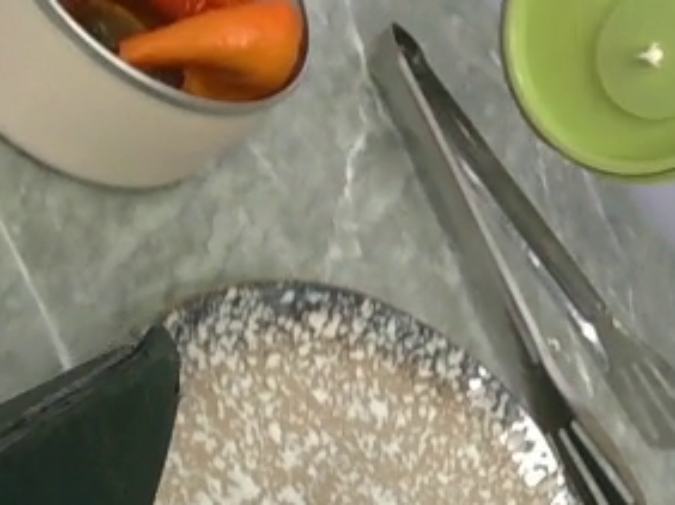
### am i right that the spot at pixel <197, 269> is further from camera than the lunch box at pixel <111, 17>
Yes

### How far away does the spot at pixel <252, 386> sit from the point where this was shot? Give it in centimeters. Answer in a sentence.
Along the camera's viewing axis, the spot at pixel <252, 386> is 34 centimeters out.

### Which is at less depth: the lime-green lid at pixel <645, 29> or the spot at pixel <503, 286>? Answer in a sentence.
Measured from the camera, the closer of the lime-green lid at pixel <645, 29> and the spot at pixel <503, 286> is the lime-green lid at pixel <645, 29>.

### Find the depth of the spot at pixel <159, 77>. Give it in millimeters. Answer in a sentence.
From the viewpoint of this photo, the spot at pixel <159, 77> is 316 millimeters away.

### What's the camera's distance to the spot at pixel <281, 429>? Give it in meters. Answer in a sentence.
The spot at pixel <281, 429> lies at roughly 0.34 meters from the camera.

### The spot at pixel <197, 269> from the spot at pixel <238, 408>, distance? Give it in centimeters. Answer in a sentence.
The straight-line distance between the spot at pixel <197, 269> and the spot at pixel <238, 408> is 6 centimeters.

